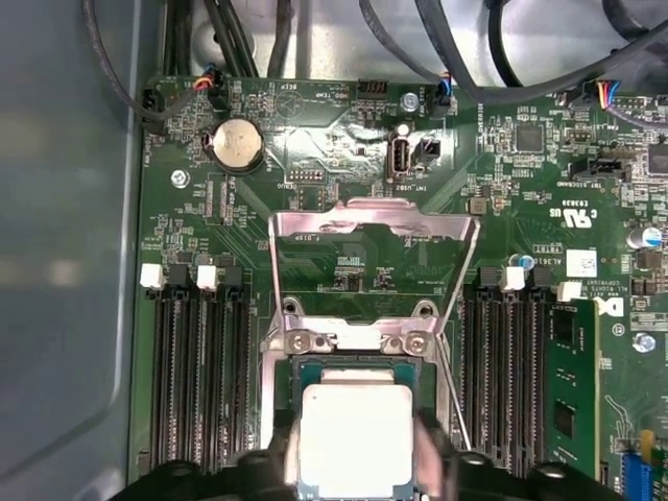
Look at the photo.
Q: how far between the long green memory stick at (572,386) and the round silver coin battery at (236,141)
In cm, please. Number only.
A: 16
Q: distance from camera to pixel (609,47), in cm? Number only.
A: 19
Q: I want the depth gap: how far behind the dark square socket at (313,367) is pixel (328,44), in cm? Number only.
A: 3
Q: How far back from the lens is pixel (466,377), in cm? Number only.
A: 17
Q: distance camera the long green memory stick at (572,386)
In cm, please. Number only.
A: 15
